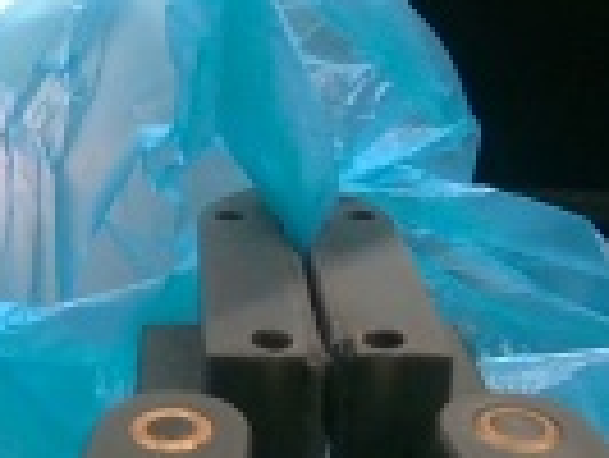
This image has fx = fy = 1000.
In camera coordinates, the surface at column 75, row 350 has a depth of 131 mm.
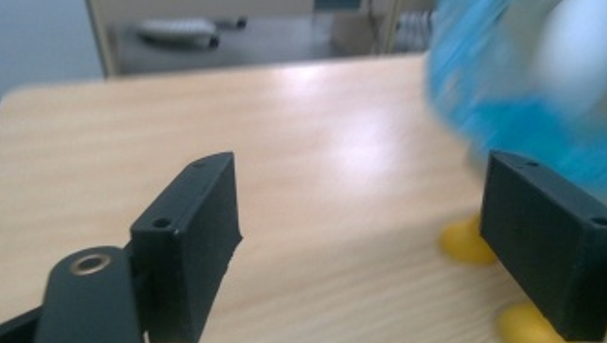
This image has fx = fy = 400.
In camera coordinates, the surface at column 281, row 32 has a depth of 2253 mm.
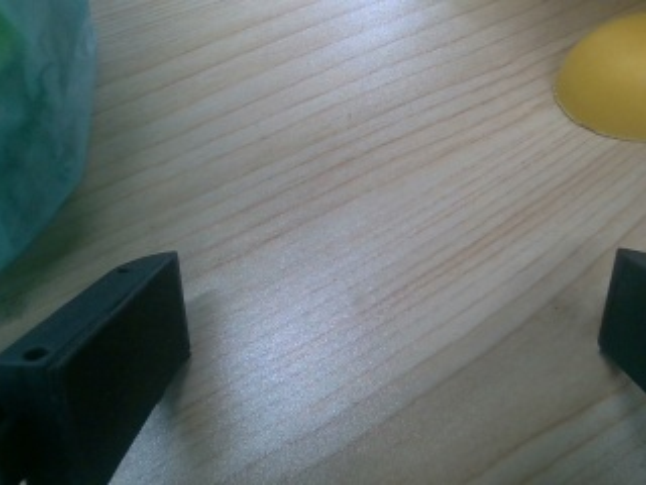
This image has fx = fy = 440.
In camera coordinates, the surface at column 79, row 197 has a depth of 124 mm.
